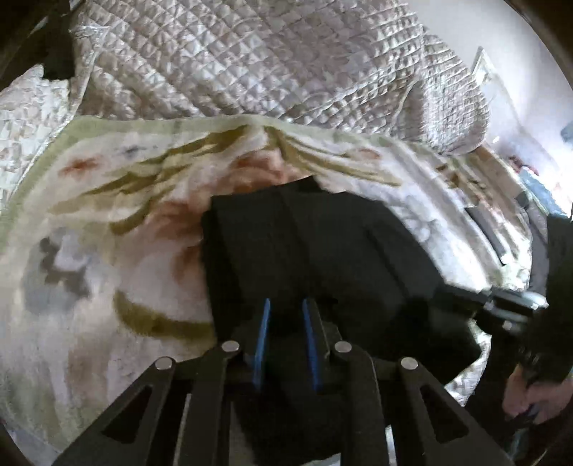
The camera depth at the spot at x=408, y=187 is 34.7cm.
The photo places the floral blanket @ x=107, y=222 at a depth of 15.4cm.
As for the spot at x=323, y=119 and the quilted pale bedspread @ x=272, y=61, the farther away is the spot at x=323, y=119.
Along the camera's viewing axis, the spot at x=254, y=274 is 13.1cm out.
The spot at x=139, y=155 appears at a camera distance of 22.6cm.
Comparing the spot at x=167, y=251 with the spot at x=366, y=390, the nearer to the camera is the spot at x=366, y=390.
